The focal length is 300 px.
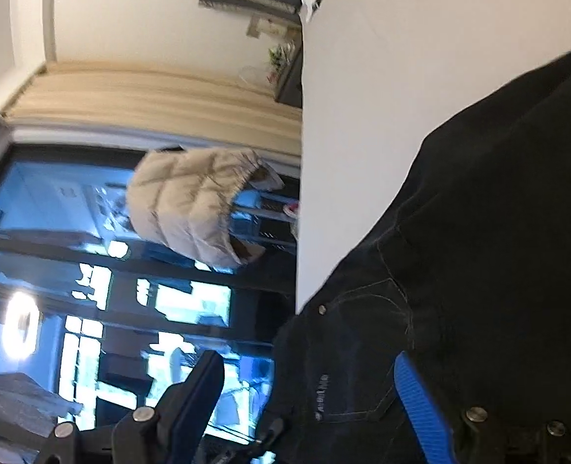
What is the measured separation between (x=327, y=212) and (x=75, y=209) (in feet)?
8.621

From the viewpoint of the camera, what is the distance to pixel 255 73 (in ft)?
6.371

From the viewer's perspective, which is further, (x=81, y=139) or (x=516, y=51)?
(x=81, y=139)

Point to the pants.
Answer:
[528, 228]

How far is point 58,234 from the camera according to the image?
200.7 cm

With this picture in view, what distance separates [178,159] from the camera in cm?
125.3

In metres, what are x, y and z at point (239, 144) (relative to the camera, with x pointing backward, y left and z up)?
(-1.668, 0.262, 0.501)

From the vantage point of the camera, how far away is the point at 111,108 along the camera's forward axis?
1.504 meters

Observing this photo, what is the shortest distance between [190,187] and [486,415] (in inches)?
50.28

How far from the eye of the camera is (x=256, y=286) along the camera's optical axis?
1.474 m

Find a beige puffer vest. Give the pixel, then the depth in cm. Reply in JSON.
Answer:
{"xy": [198, 208], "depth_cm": 118.5}

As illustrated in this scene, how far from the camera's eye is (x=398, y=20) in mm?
321

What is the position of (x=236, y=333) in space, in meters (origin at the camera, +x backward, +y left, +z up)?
(-1.403, 0.242, -0.485)

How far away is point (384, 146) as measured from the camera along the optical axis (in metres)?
0.304

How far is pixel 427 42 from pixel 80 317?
61.37 inches

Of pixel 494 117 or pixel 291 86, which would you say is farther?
pixel 291 86

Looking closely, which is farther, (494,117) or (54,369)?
(54,369)

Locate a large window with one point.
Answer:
(36, 302)

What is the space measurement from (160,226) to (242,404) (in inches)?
73.83

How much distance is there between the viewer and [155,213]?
1.227 metres
